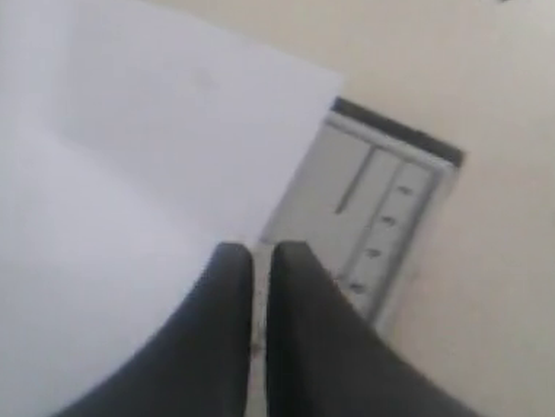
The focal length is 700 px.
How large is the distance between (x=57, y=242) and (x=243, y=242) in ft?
0.145

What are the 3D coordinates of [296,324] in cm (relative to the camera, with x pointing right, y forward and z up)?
(0.2, 9.0, -1.4)

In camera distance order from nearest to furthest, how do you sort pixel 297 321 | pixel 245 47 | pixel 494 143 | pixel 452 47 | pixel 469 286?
pixel 297 321
pixel 245 47
pixel 469 286
pixel 494 143
pixel 452 47

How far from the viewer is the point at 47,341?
15.8 cm

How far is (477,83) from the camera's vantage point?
247 mm

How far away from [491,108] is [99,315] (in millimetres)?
151

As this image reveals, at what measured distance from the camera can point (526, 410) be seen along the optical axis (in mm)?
193

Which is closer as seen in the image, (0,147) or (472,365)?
(0,147)

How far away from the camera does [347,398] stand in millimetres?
73

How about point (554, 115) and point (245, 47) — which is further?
point (554, 115)

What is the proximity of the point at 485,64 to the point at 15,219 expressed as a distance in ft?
0.555

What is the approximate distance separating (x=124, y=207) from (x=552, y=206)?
0.439ft

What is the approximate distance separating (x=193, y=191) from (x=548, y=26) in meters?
0.164

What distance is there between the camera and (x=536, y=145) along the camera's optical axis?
235mm

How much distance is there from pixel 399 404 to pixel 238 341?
2.2 centimetres

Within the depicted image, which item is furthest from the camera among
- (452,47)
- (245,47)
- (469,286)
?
(452,47)

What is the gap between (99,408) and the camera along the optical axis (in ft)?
0.225

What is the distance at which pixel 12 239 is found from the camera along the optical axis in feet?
0.550

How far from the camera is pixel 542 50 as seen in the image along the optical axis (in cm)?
25.6

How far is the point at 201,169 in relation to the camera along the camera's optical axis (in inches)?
6.93

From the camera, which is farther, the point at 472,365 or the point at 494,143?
the point at 494,143

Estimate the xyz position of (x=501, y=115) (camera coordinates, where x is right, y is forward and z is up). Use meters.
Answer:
(0.077, 0.240, 0.032)

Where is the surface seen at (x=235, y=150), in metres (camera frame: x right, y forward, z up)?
(-0.011, 0.178, 0.015)
